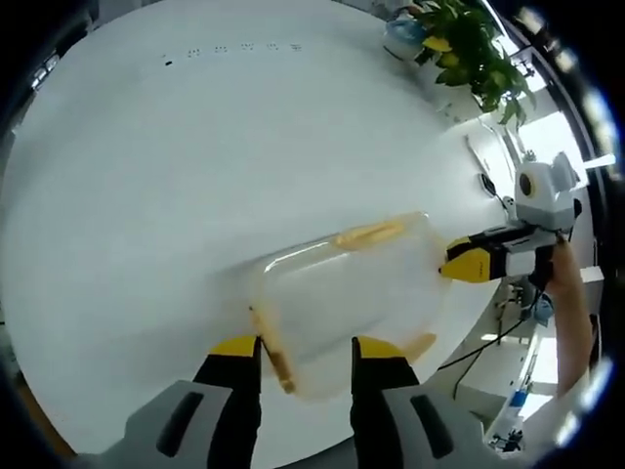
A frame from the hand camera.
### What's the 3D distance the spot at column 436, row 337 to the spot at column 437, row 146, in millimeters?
362 millimeters

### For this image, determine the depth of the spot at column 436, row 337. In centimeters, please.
25.9 centimeters

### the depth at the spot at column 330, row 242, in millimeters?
211 millimeters

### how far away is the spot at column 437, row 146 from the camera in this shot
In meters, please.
0.333 meters

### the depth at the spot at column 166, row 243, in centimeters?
15.4 centimeters

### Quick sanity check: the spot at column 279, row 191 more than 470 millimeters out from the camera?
no

